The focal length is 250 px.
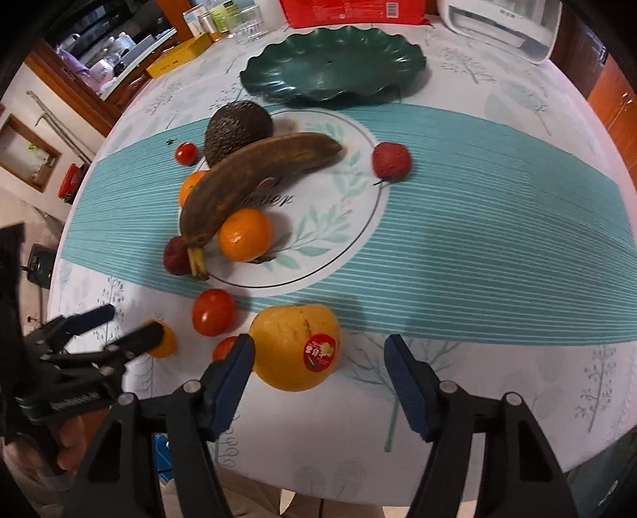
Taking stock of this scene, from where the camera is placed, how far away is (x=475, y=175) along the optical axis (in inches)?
6.60

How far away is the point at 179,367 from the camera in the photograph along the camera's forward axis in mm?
175

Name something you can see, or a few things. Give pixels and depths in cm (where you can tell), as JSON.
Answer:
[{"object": "red sticker", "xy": [320, 352], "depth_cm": 11.0}, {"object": "white plate", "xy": [350, 223], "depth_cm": 17.7}, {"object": "empty green plate", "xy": [334, 62]}, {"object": "brown banana", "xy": [255, 179], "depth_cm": 16.1}, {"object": "avocado", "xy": [239, 128], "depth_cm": 16.7}, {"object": "red fruit", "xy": [391, 161], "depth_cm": 15.6}]

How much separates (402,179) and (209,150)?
0.166 metres

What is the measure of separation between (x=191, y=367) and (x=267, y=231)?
0.129 metres

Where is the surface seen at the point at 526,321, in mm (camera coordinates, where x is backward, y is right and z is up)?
(-133, 159, -36)

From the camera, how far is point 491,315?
14.1cm

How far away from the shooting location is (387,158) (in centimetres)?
15.6

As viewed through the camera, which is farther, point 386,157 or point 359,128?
point 359,128

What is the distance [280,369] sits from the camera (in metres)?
0.109

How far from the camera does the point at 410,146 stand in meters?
0.185

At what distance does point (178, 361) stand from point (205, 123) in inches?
11.20

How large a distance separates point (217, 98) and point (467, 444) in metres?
0.420

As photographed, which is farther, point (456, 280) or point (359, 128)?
point (359, 128)

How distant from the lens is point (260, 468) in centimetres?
14.2

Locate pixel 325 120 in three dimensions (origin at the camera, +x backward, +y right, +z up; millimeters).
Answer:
(-210, 6, 155)

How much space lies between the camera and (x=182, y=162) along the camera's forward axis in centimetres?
21.9

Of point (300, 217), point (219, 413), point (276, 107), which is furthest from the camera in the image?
point (276, 107)
